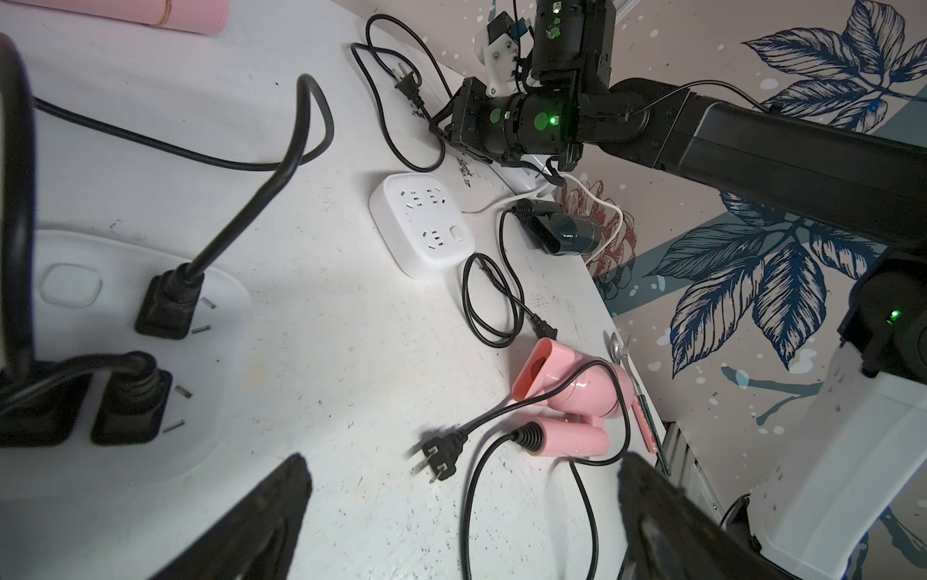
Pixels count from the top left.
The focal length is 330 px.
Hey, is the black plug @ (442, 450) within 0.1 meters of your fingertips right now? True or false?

false

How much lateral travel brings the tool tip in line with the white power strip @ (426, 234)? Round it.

left: 0.03 meters

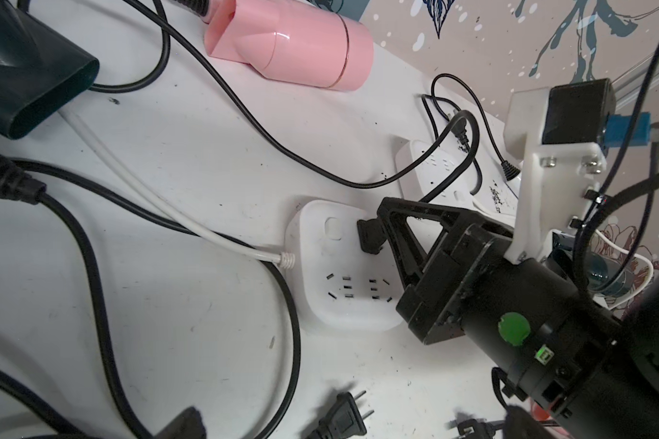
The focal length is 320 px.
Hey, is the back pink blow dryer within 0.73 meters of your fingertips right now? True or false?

true

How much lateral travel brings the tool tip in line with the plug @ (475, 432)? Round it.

right: 0.11 meters

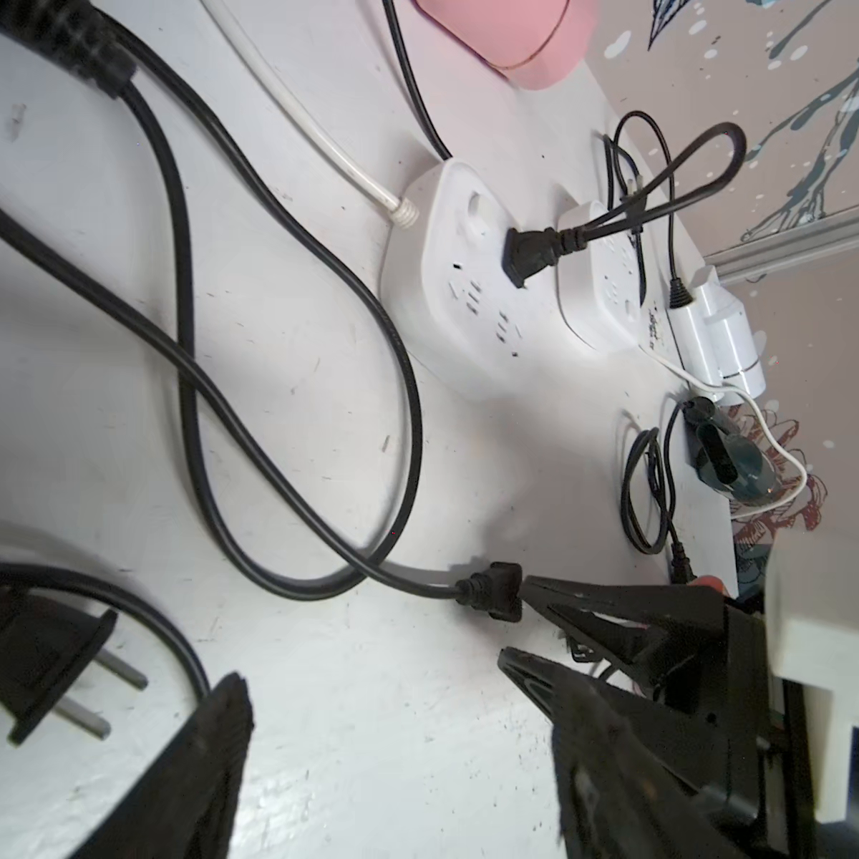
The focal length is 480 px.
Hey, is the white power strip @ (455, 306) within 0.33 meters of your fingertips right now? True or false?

true

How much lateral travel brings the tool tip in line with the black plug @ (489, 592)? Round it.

right: 0.04 meters

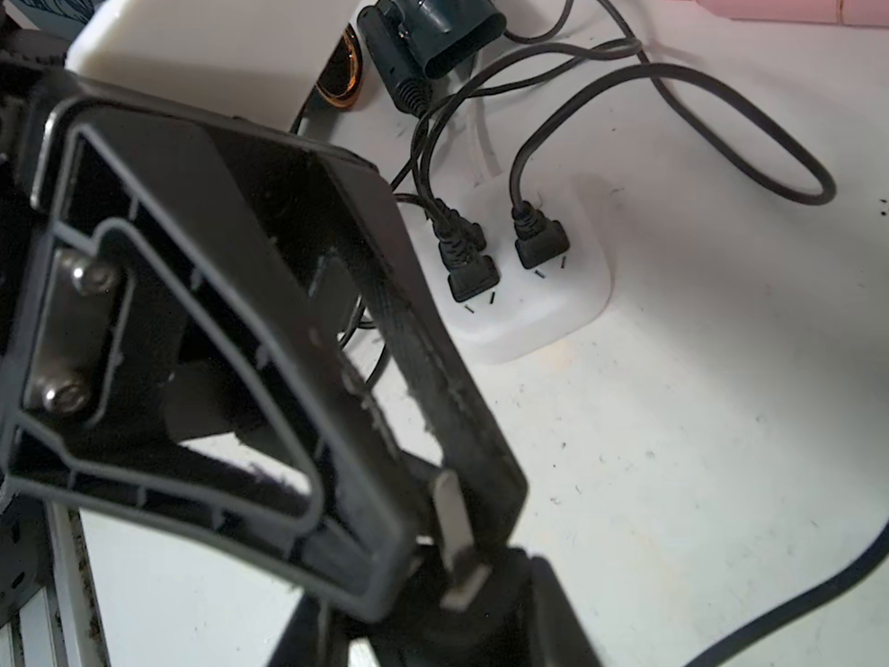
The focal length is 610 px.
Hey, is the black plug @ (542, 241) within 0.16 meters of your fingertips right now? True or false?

false

